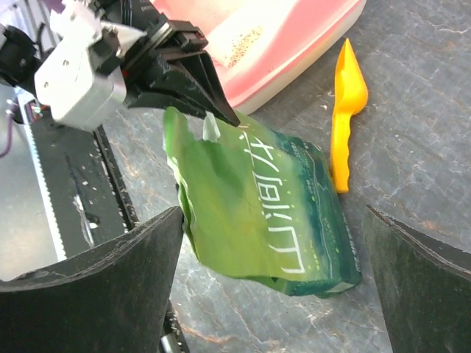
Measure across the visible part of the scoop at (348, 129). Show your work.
Real size ≈ 20.9 cm
Opposite edges: (344, 192), (353, 51)
Size in the image = sqrt((353 - 344)^2 + (192 - 51)^2) = 141 px
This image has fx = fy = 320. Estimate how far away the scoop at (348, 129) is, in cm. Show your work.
Depth = focal length * real size / size in the image = 320 * 20.9 / 141 = 47.4 cm
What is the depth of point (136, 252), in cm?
9.8
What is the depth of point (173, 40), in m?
0.262
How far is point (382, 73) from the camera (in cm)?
50.0
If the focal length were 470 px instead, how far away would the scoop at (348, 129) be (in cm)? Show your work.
Depth = focal length * real size / size in the image = 470 * 20.9 / 141 = 69.7 cm
